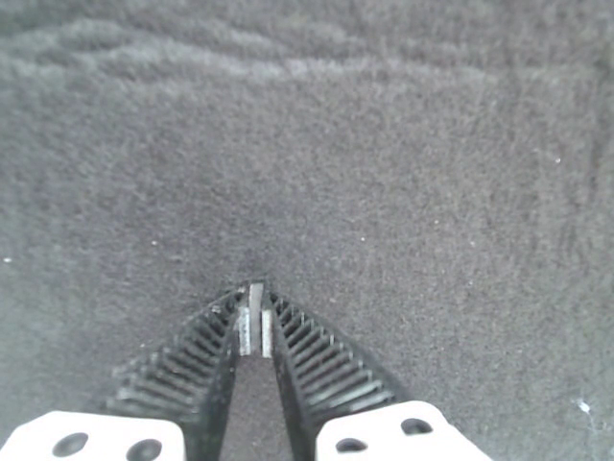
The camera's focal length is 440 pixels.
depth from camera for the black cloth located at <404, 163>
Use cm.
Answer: Close to 14.1 cm.
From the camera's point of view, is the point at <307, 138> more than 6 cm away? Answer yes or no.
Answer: Yes.
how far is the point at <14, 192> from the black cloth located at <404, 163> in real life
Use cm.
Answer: 12.1 cm or so.
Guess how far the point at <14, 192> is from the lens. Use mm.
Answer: Approximately 134 mm.
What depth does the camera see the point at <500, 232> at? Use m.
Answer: 0.149 m from the camera.
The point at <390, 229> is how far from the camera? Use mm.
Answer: Around 147 mm.
